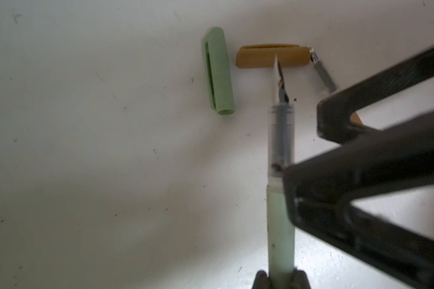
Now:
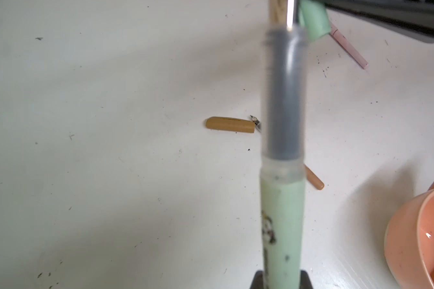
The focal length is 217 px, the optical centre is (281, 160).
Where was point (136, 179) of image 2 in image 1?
[122, 113]
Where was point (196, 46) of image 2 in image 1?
out of view
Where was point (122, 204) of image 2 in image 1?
[98, 149]
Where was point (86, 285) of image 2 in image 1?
[41, 259]
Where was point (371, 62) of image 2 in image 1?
out of view
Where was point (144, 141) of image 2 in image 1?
[137, 52]
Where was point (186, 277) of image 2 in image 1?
[186, 269]
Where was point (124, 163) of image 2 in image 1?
[103, 83]
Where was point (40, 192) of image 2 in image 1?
out of view
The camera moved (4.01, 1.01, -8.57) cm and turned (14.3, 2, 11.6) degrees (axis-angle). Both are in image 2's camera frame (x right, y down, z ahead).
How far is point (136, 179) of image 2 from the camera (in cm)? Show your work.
Same point in image 1: (122, 113)
Lens distortion: small
Corrected for the turn = (122, 113) rotated by (-14.3, -2, -11.6) degrees = (110, 201)
Parallax in x = 110 - 136 = -26 px
Pixels from centre = 110 - 281 = -171 px
Depth = (focal length * move right - pixels from centre * move ahead) / parallax = (217 * 4.01 - (-171) * (-8.57)) / (-26) = (870.17 - 1465.47) / (-26) = -595.3 / (-26) = 22.9 cm
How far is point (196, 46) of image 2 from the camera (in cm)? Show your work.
Same point in image 1: out of view, so can't triangulate
Estimated depth: about 30.7 cm
